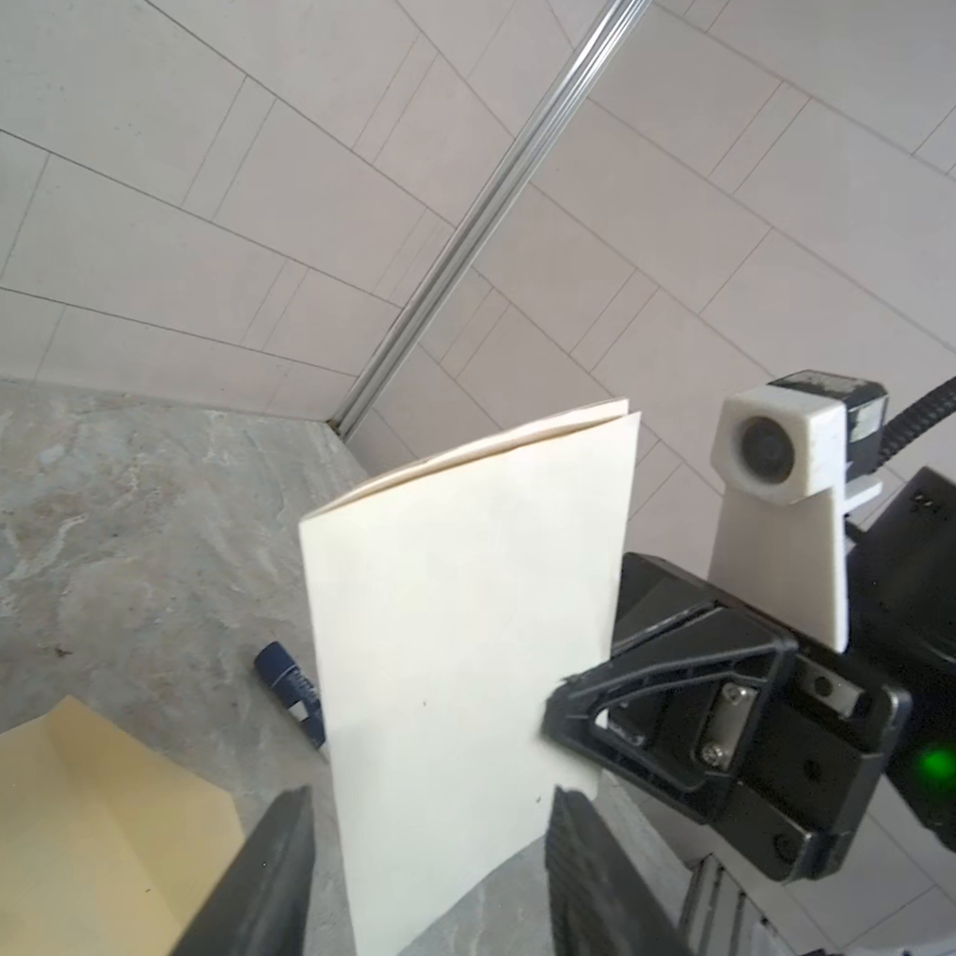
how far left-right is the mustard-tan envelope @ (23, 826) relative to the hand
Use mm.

208 mm left

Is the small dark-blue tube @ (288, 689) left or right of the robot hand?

left

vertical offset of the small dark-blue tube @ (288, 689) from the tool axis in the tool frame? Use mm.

281 mm down

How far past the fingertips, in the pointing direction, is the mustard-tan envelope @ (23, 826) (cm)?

15.6 cm

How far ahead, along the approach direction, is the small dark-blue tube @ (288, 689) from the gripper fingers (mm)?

304 mm

